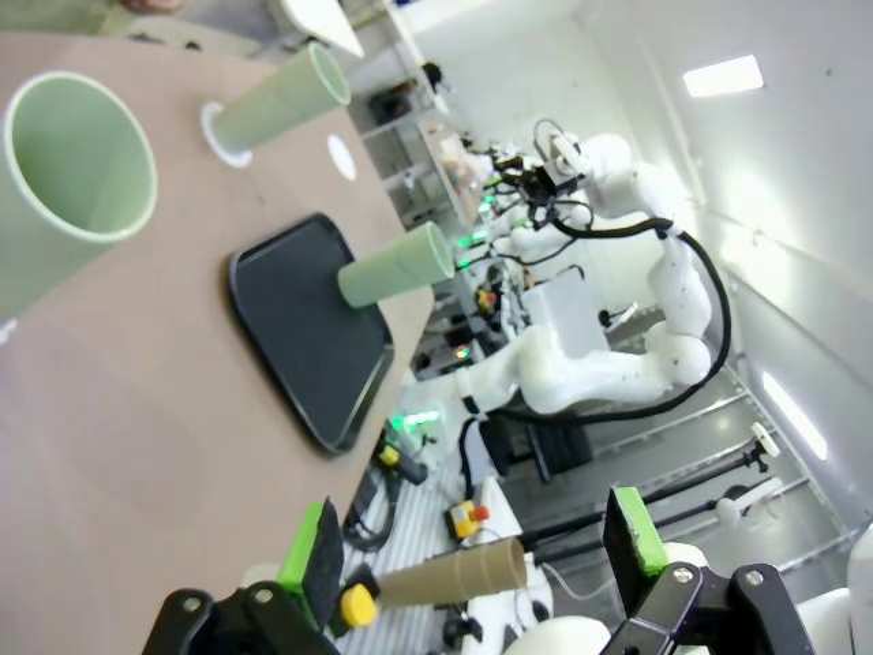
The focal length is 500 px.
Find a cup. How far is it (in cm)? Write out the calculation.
Location: (416, 262)
Endpoints: (385, 248), (406, 291)
Size in the image = √((406 - 385)² + (291 - 248)²) = 48 px
Real size ≈ 6.9 cm
Distance = focal length × real size / size in the image = 500 × 6.9 / 48 = 71.9 cm
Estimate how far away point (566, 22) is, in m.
4.120
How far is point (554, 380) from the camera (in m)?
0.992
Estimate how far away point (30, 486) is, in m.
0.219
